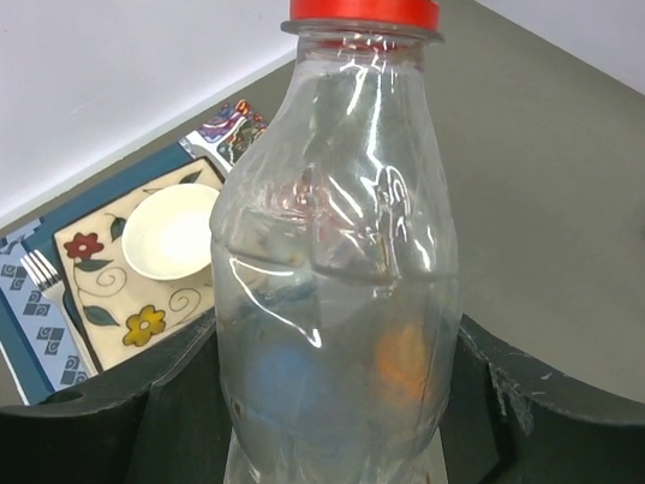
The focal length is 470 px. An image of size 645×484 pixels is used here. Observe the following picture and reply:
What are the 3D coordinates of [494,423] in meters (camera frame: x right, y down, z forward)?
(0.029, 0.031, 0.078)

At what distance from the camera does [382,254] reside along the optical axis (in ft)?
0.276

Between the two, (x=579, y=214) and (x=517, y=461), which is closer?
(x=517, y=461)

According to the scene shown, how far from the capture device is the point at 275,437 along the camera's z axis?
0.310 feet

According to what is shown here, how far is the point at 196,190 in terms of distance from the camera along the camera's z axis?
0.507 metres

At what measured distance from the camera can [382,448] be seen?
9.4 cm

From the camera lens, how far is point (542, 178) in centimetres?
55.7

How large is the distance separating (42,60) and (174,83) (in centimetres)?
16.7

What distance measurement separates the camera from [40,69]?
0.550 m

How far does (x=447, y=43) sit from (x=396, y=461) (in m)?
0.719

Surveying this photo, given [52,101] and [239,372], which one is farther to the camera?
[52,101]

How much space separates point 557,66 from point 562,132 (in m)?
0.128

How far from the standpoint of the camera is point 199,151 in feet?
2.077

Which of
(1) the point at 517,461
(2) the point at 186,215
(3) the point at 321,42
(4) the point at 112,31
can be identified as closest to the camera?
(1) the point at 517,461

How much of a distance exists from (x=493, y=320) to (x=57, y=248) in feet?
1.648

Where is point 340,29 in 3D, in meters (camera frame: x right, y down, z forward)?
(0.003, -0.039, 0.086)

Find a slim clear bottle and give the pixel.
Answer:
(339, 320)

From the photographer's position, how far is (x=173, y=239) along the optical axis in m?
0.502
